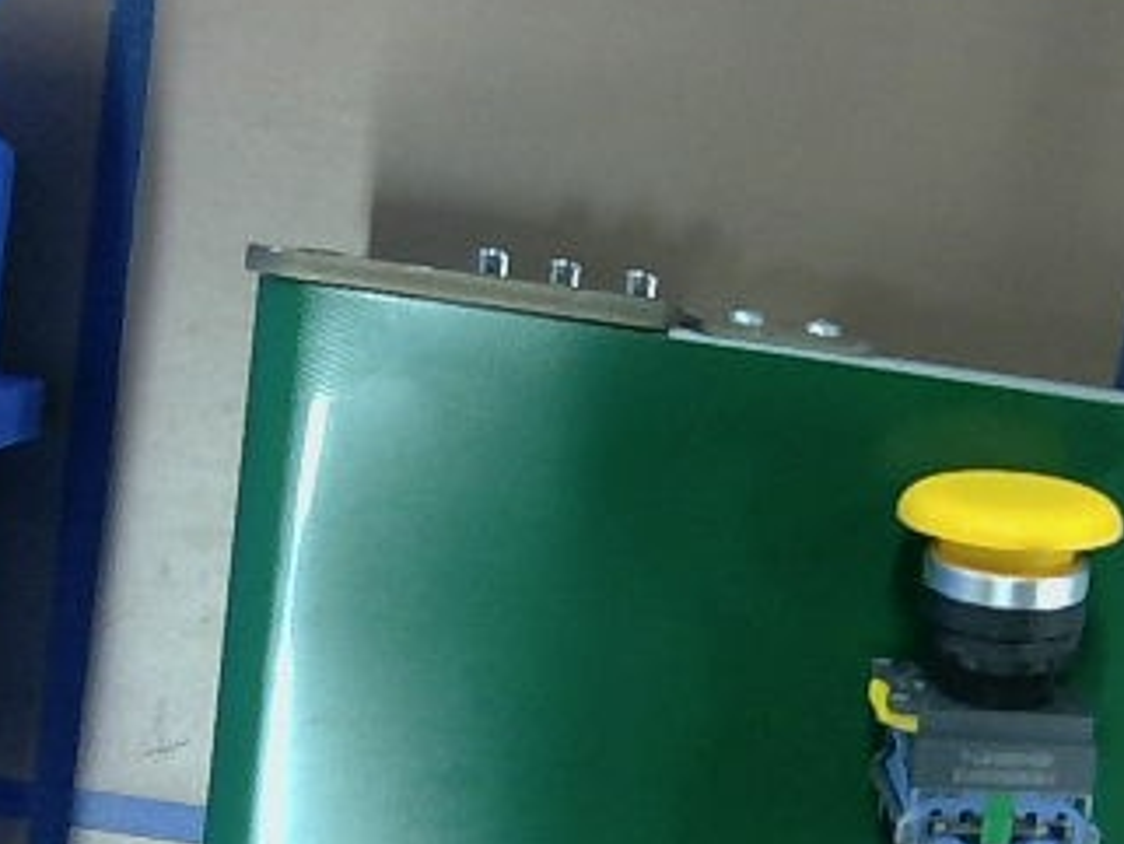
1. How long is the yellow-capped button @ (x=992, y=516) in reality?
Looks like 4.1 centimetres.
